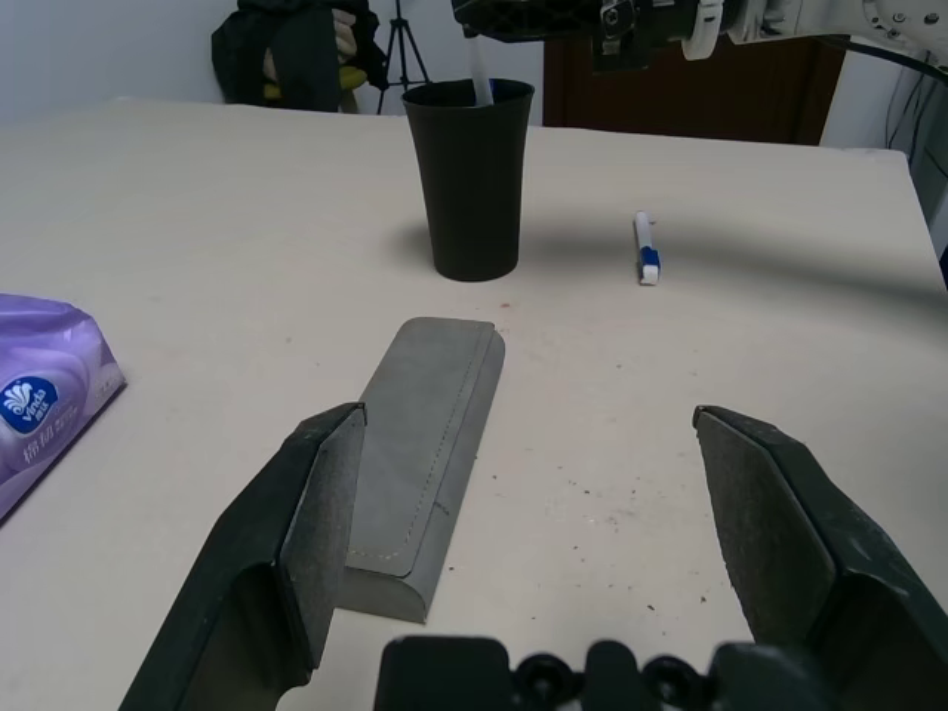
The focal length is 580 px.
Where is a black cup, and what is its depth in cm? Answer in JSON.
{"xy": [468, 147], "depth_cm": 33.1}
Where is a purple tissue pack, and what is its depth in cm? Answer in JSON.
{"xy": [61, 374], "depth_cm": 26.2}
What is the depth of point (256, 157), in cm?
66.1
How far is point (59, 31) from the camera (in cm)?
128.6
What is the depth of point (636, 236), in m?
0.436
